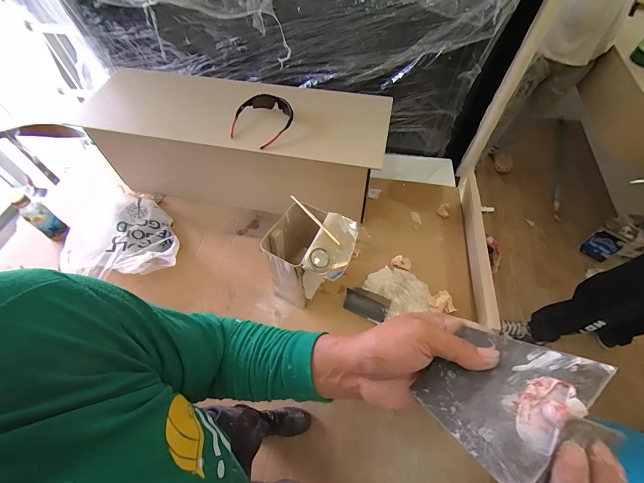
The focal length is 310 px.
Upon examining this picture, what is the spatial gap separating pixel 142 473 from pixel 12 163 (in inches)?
101.30

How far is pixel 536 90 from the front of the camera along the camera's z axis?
1901mm

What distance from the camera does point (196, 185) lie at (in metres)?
1.032

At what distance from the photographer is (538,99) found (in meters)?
1.931

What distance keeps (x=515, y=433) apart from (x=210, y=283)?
81.6 cm

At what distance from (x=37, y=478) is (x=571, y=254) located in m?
2.457

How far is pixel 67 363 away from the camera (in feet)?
0.605

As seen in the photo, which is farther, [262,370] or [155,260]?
[155,260]

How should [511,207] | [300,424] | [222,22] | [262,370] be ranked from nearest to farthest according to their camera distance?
[262,370]
[222,22]
[300,424]
[511,207]

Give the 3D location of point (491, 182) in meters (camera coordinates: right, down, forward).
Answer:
(1.248, -0.439, 2.313)

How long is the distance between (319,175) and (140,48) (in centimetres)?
85.0

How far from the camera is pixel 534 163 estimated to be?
7.138 ft

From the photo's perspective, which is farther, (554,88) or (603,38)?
(554,88)

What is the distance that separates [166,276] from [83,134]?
1015 millimetres

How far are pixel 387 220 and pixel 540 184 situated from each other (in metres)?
1.720

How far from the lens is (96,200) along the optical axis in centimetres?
163.0

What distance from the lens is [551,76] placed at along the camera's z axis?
5.561 feet

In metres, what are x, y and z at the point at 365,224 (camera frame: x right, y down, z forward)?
(0.142, -0.056, 1.027)

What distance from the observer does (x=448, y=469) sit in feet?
4.073

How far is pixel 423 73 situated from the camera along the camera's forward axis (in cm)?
91.1

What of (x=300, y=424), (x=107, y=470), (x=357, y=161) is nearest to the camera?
(x=107, y=470)

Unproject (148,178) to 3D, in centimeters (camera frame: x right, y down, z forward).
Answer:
(-58.5, -21.3, 105.9)

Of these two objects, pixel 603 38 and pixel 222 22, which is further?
pixel 603 38
